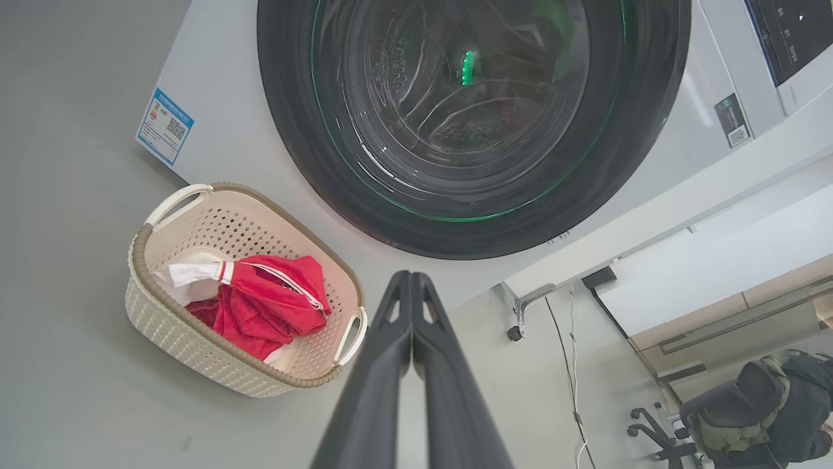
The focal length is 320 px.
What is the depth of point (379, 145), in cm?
44.1
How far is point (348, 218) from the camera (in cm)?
47.3
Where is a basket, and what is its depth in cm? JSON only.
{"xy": [230, 223], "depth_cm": 46.4}
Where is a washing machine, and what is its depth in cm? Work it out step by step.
Location: (455, 127)
Edge pixels: (153, 153), (731, 153)
Apparent size = 731 - 153 = 578 px
Actual size ≈ 80.9 cm
Depth = focal length * actual size / apparent size = 320 * 80.9 / 578 = 44.8 cm
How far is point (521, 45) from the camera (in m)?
0.380
